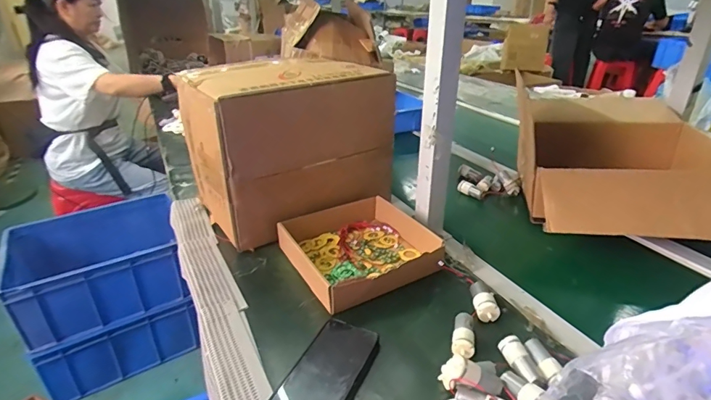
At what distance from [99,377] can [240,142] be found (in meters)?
1.105

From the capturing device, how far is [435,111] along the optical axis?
26.68 inches

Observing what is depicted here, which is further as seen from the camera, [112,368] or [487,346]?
[112,368]

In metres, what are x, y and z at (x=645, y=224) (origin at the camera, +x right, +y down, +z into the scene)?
(0.468, 0.039, 0.677)

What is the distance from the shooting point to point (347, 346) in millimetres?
526

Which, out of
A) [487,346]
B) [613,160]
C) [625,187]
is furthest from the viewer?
[613,160]

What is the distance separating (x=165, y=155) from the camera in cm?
121.0

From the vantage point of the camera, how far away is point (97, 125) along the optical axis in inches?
62.16

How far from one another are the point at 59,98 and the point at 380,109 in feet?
4.098

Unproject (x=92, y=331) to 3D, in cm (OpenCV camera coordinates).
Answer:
(-78.1, 39.1, 124.4)

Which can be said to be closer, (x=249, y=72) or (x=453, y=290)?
(x=453, y=290)

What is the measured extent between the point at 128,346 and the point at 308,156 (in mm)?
1030

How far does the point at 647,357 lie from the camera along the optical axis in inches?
16.69

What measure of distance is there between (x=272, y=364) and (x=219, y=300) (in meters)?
0.150

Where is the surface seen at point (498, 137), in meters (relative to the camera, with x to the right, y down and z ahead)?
(0.734, -0.321, 2.146)

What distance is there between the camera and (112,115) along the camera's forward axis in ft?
5.538

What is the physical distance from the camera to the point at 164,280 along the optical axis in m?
1.311

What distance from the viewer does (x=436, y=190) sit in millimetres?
741

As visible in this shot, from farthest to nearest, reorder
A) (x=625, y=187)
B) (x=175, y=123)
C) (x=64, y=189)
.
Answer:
(x=64, y=189) > (x=175, y=123) > (x=625, y=187)

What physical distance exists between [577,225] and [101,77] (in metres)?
1.522

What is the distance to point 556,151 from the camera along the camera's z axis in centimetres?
100.2

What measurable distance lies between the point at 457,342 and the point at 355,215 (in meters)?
0.337

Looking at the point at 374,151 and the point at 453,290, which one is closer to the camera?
the point at 453,290
